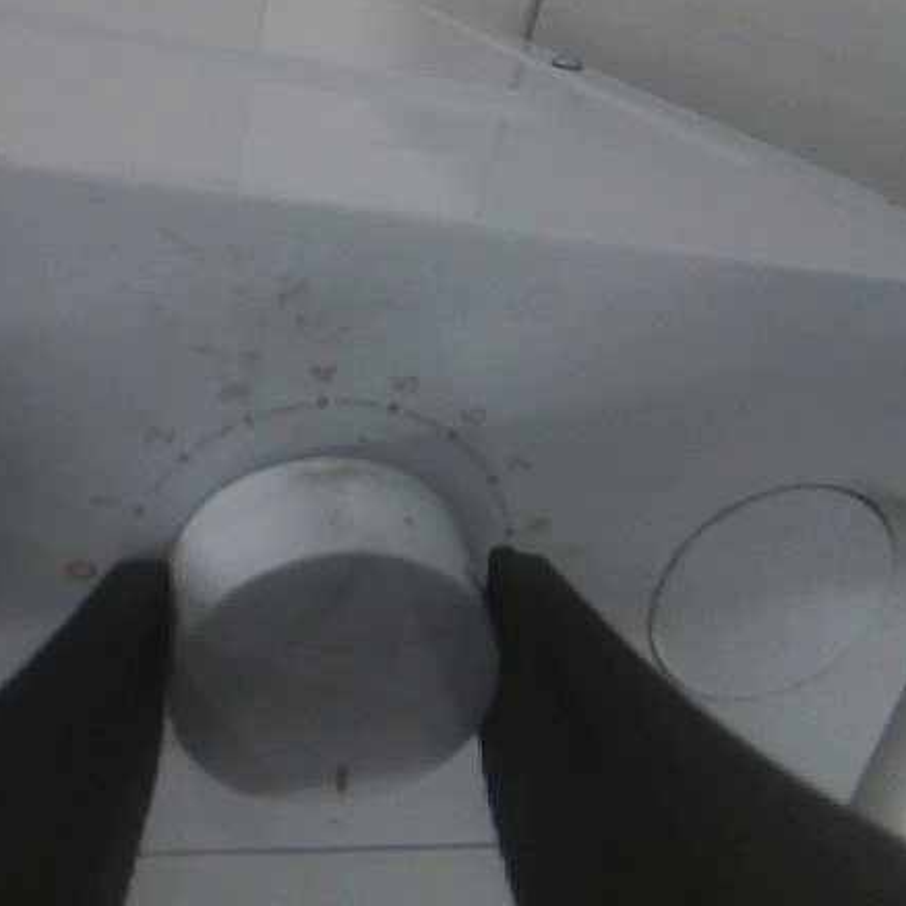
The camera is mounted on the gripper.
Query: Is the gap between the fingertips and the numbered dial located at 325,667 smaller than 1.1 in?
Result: Yep.
